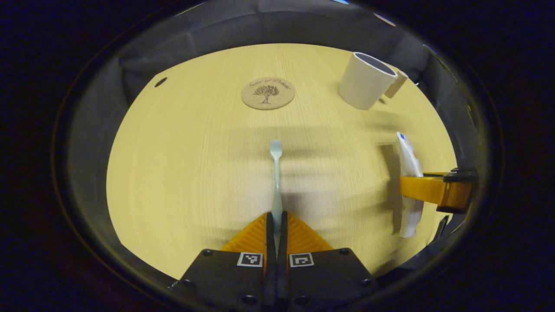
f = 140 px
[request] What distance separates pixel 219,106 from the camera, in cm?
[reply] 21.9cm
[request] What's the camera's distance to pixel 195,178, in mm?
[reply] 175mm
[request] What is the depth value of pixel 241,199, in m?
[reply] 0.165m
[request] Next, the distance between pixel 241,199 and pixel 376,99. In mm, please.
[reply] 290mm
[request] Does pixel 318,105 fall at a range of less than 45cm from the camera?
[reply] Yep
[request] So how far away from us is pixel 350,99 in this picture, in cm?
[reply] 20.5cm
